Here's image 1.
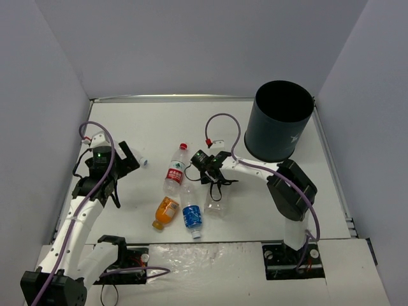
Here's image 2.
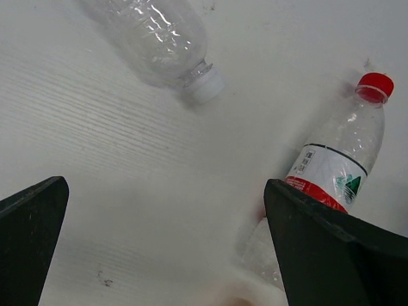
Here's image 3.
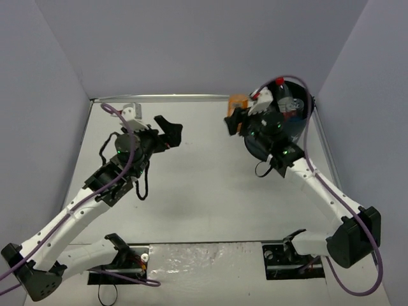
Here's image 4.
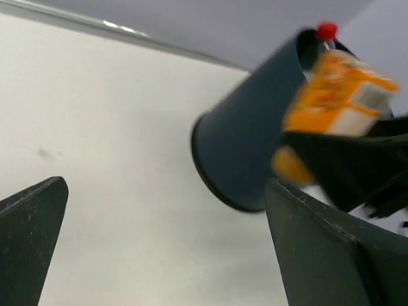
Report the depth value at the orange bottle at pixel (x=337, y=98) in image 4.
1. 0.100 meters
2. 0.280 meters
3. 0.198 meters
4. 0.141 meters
2.
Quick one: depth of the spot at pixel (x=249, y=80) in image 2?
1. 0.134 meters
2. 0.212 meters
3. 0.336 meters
3.
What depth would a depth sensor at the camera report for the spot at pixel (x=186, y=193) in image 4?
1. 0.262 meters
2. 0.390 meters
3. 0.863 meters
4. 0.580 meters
4.
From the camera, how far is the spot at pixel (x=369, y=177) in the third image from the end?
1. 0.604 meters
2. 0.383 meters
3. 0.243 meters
2.
